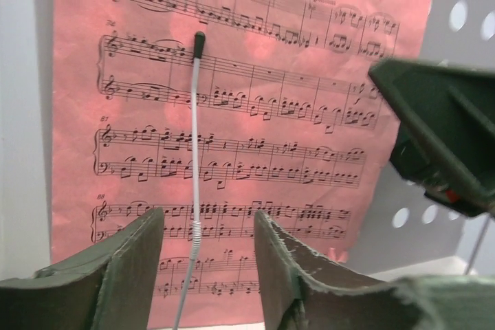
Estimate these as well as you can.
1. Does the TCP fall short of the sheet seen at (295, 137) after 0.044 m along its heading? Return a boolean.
True
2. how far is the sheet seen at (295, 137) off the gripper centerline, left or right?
The lateral offset of the sheet seen at (295, 137) from the gripper fingertips is 0.056 m right.
